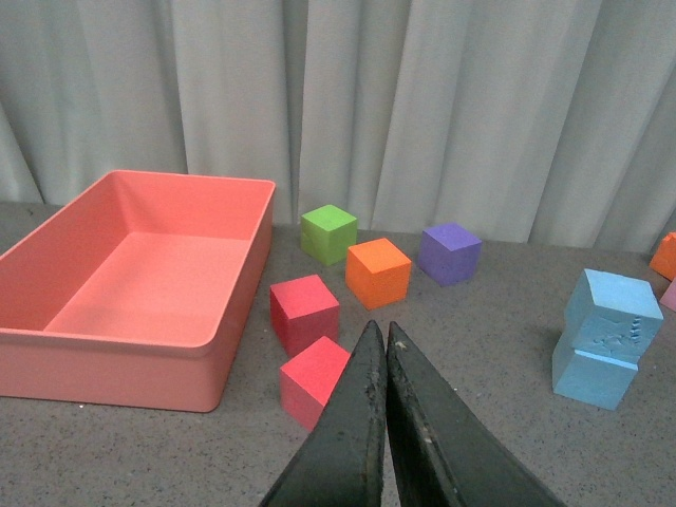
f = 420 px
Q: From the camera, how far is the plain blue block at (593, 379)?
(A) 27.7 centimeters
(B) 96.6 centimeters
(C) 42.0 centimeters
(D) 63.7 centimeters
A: C
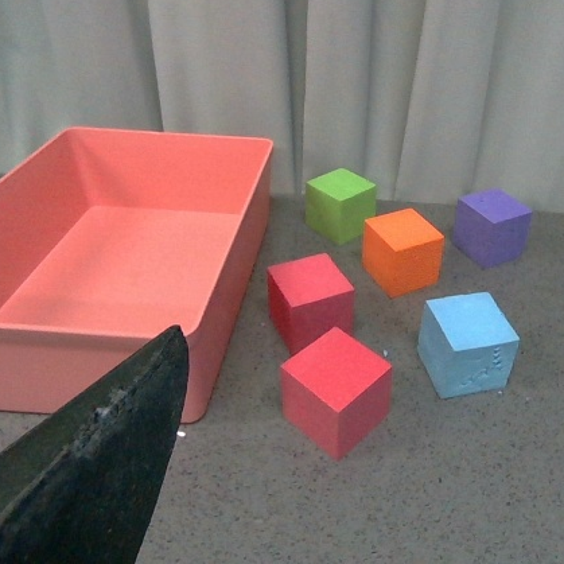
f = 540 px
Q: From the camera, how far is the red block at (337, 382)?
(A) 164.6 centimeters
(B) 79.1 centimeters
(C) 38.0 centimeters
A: C
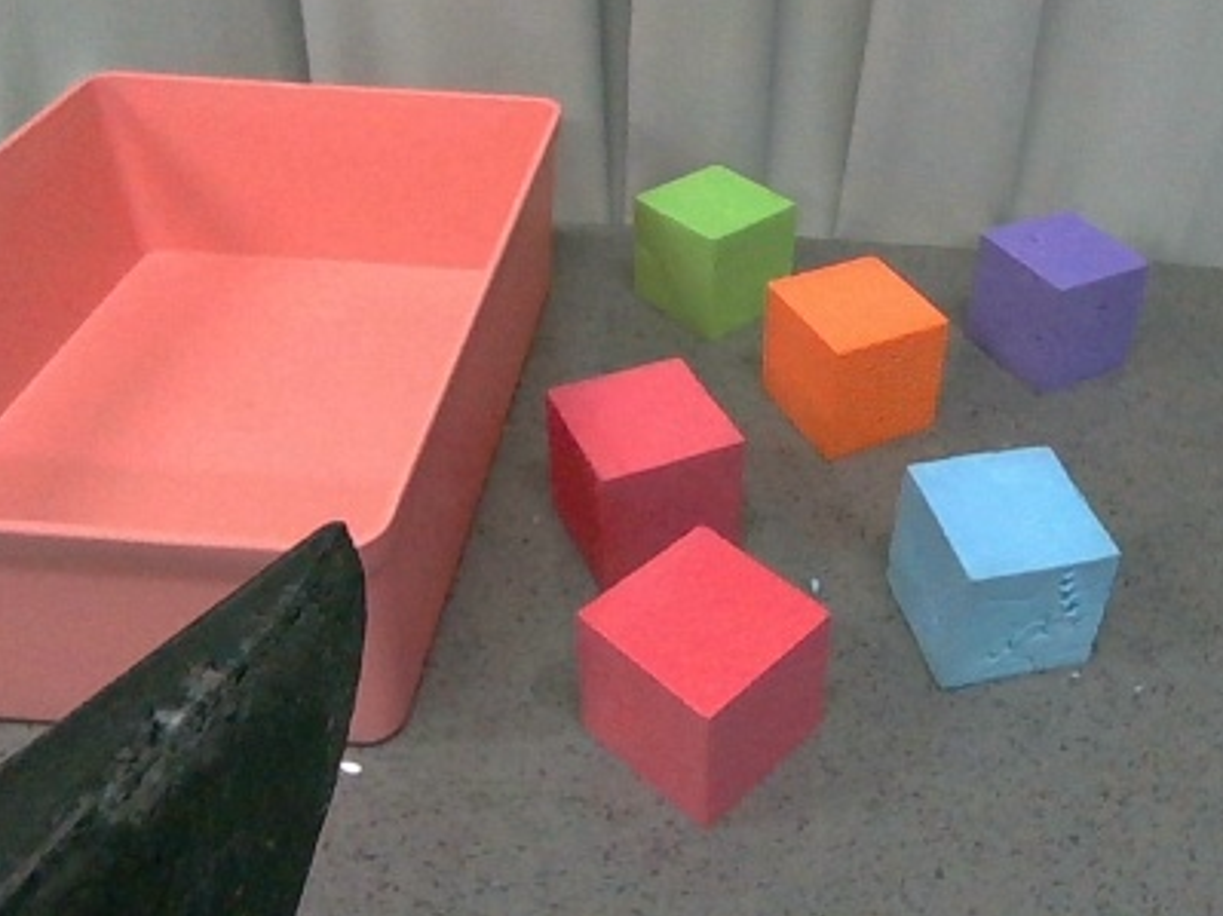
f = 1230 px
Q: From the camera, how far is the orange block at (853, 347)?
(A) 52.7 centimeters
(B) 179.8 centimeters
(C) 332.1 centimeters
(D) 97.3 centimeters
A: A
